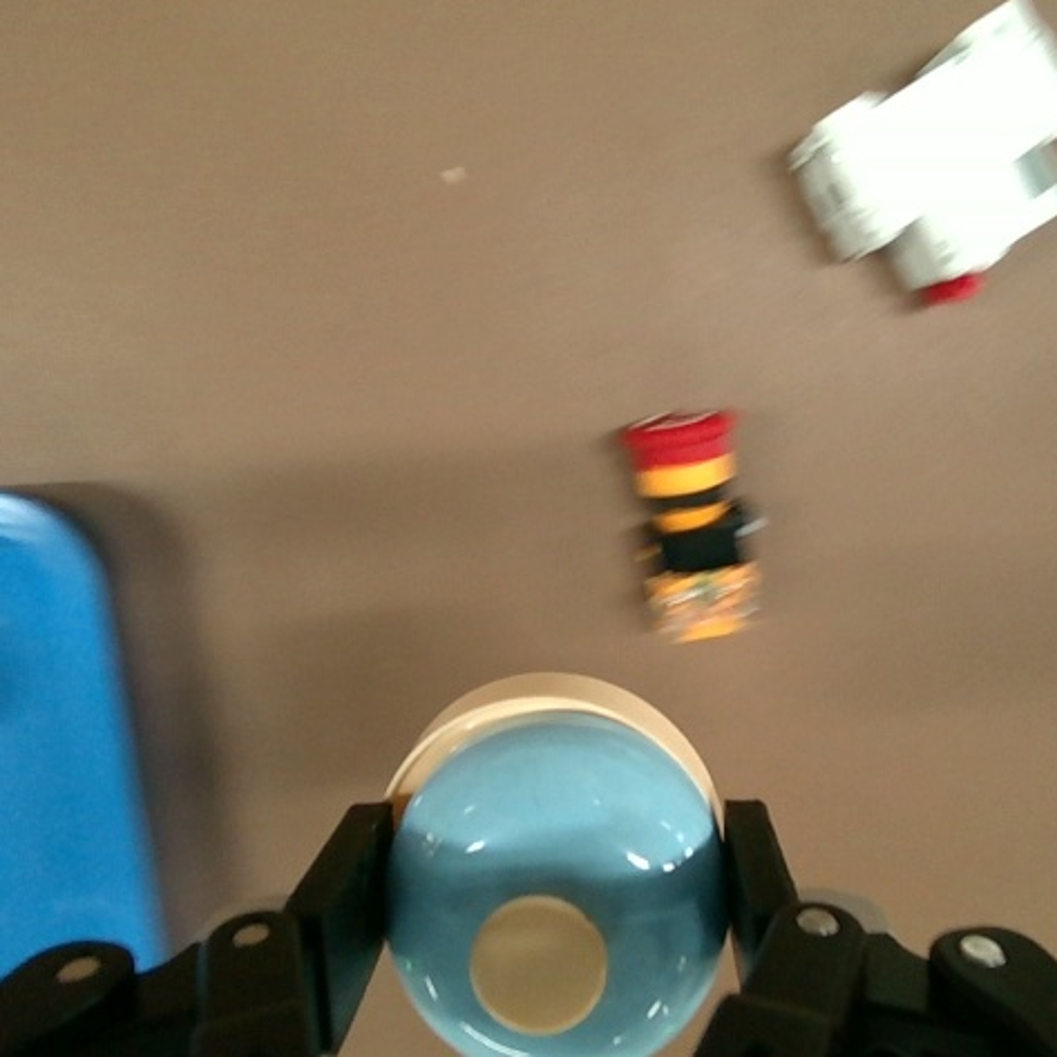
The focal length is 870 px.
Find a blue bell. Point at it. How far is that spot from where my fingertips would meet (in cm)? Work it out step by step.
Where the fingertips would meet: at (556, 839), depth ≈ 16.4 cm
Blue bell: at (548, 881), depth ≈ 12.6 cm
Ahead = object depth - fingertip depth = 12.6 - 16.4 = -3.8 cm
Right of the fingertips ≈ 0.1 cm
Down from the fingertips ≈ -0.7 cm
Distance = √(ahead² + right² + down²) = √((-3.8)² + 0.1² + (-0.7)²) = 3.9 cm
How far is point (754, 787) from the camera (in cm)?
34.1
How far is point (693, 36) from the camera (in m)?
0.30
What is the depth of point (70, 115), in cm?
29.2
